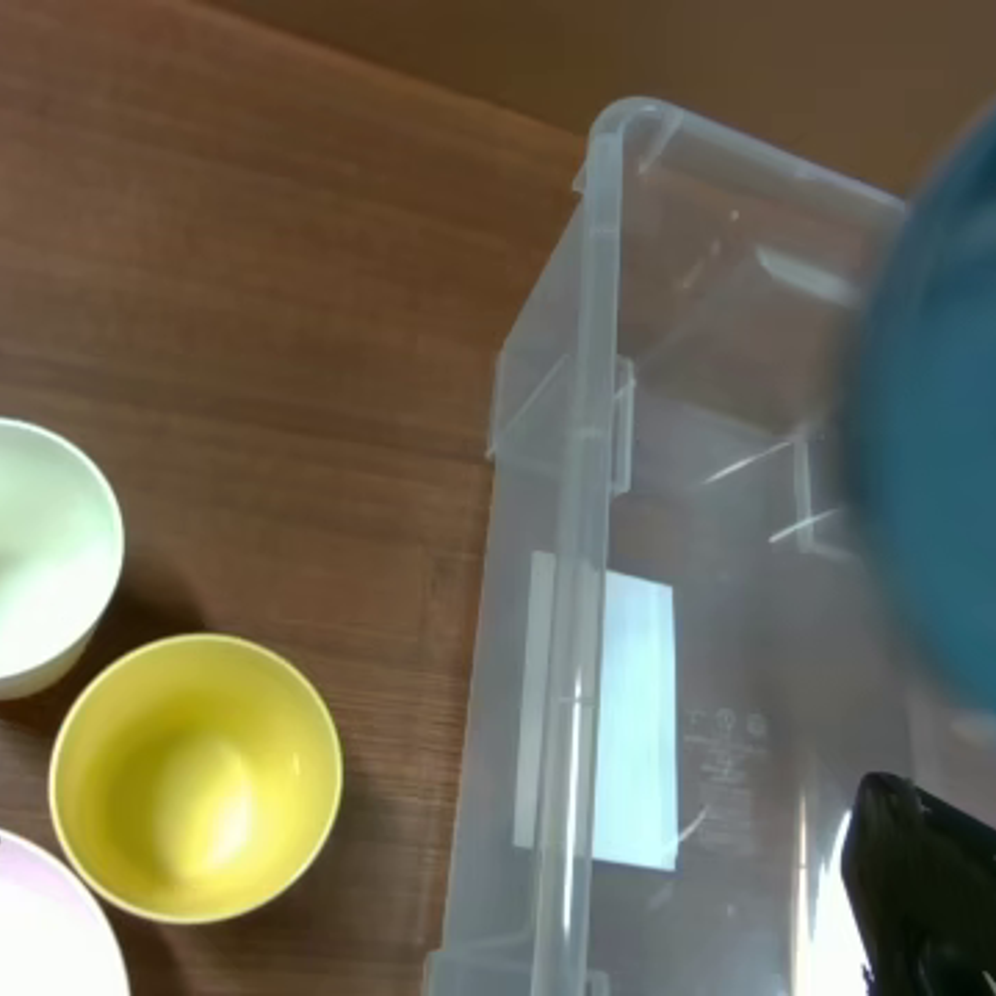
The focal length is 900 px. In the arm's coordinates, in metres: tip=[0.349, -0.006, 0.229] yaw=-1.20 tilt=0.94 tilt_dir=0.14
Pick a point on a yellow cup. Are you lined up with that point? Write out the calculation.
Yellow cup: pixel (200, 759)
Going straight down, the gripper lands at: (216, 886)
Gap right in the image ≈ -0.007 m
Gap up in the image ≈ 0.041 m
Image right, in the arm's axes = (cos(yaw), sin(yaw)) = (cos(-1.20), sin(-1.20)) = (0.362, -0.932)
Image up, in the arm's axes = (-sin(yaw), cos(yaw)) = (0.932, 0.362)
Move = gap right × image right + gap up × image up = -0.007 × (0.362, -0.932) + 0.041 × (0.932, 0.362) = (0.036, 0.021) m
New position = tip + move = (0.349, -0.006) + (0.036, 0.021) = (0.385, 0.015) m
Distance to move = √(0.036² + 0.021²) = 0.042 m
Lined up (within 0.02 m)? 0.042 ≥ 0.02, so no
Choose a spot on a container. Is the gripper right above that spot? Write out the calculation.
Container: pixel (704, 687)
Going straight down, the gripper lands at: (216, 886)
Gap right in the image ≈ 0.204 m
Gap up in the image ≈ 0.085 m
Image right, in the arm's axes = (cos(yaw), sin(yaw)) = (cos(-1.20), sin(-1.20)) = (0.362, -0.932)
Image up, in the arm's axes = (-sin(yaw), cos(yaw)) = (0.932, 0.362)
Move = gap right × image right + gap up × image up = 0.204 × (0.362, -0.932) + 0.085 × (0.932, 0.362) = (0.153, -0.159) m
New position = tip + move = (0.349, -0.006) + (0.153, -0.159) = (0.502, -0.165) m
Distance to move = √(0.153² + (-0.159)²) = 0.221 m
Lined up (within 0.02 m)? 0.221 ≥ 0.02, so no
